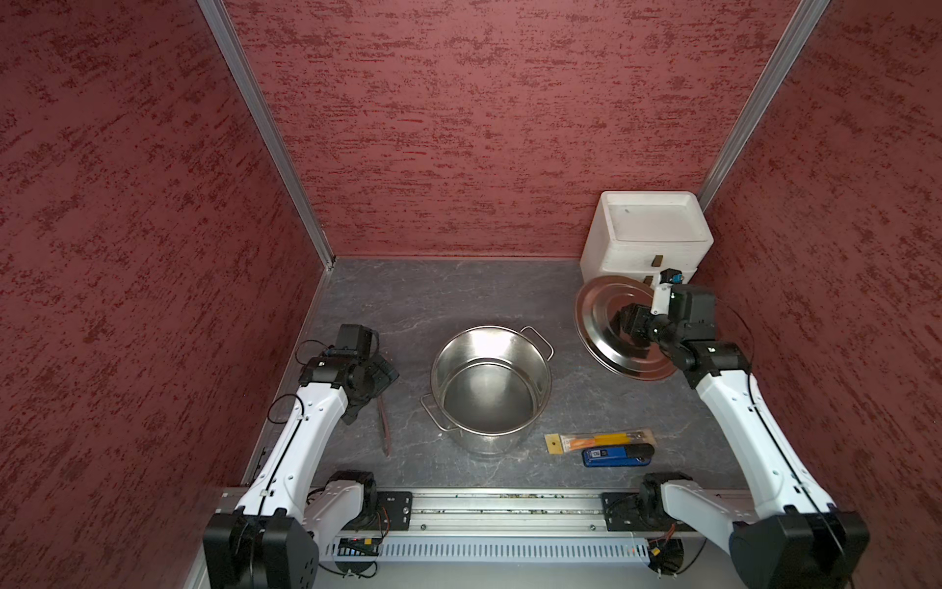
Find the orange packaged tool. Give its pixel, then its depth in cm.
(557, 444), 83.5 cm
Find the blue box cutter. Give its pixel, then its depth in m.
(626, 454), 0.787 m
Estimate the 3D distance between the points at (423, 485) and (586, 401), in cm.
44.3
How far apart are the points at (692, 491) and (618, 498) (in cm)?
20.4
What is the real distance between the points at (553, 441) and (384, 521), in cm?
40.4
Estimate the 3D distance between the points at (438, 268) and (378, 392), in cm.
56.2
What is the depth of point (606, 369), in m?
0.737
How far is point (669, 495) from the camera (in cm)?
62.8
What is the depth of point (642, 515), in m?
0.725
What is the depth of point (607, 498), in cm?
76.6
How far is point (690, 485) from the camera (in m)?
0.620
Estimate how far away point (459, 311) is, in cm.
109.1
